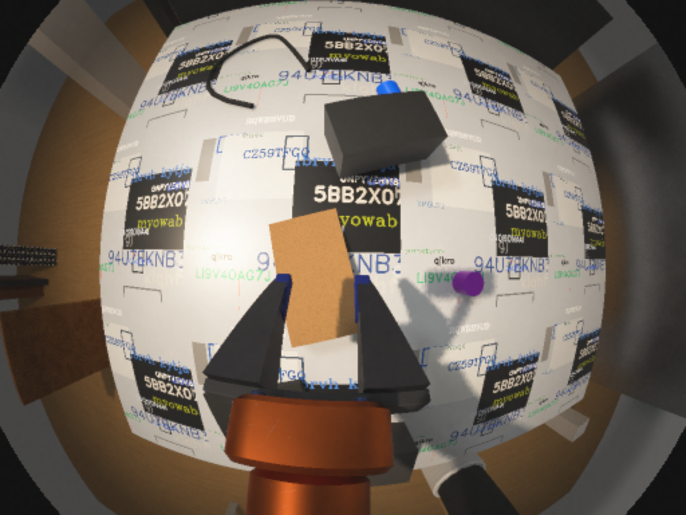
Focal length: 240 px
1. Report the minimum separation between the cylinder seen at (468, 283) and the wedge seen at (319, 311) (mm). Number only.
102
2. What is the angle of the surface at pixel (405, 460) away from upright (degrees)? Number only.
90
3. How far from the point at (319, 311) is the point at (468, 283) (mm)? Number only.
143
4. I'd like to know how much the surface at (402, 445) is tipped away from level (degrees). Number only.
89
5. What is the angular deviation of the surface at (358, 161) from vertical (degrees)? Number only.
0
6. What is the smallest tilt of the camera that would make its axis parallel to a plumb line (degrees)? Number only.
4
